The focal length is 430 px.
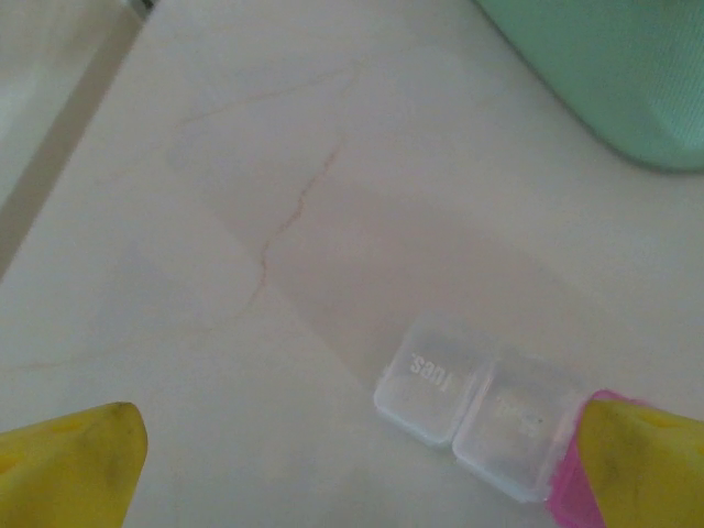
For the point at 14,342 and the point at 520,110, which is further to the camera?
the point at 14,342

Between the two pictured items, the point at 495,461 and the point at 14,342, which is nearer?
the point at 495,461

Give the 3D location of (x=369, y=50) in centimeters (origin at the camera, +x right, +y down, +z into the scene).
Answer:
(1.0, -13.0, 26.3)

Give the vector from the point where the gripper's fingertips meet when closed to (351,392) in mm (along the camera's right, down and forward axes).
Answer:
(-2, 15, 74)

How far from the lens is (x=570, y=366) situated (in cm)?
15.0

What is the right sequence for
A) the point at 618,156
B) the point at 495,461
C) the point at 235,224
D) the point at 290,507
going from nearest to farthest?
the point at 495,461 < the point at 290,507 < the point at 618,156 < the point at 235,224

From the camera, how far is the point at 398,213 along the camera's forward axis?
0.657 ft

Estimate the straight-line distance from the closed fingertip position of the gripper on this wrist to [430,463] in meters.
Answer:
0.069

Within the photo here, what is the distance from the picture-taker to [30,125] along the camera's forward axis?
0.321 meters

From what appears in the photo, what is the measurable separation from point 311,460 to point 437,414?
54 millimetres

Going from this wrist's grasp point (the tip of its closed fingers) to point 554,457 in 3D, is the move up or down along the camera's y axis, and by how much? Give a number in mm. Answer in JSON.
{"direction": "down", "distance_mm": 19}

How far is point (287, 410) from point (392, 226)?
9.2 cm

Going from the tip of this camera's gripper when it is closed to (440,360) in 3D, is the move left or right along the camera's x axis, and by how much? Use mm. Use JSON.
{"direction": "right", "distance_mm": 28}

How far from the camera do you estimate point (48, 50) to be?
1.127 ft

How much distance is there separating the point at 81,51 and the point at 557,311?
16.31 inches

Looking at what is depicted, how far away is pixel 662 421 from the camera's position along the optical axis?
78 mm

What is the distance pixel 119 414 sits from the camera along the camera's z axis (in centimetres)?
8.6

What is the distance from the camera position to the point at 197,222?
0.780ft

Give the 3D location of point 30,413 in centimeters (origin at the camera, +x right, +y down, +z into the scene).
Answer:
(-15.8, 7.4, 21.0)

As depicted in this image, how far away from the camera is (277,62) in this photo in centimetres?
28.6

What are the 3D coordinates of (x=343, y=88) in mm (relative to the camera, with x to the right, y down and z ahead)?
(-5, -102, 253)

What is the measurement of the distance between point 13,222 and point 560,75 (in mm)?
340

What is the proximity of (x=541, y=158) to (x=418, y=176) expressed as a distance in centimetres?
5.5

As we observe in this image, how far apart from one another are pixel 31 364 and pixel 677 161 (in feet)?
1.034

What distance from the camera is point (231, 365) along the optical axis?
18.9cm

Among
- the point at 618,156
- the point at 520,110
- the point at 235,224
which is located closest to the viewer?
the point at 618,156

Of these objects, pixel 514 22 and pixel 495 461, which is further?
pixel 514 22
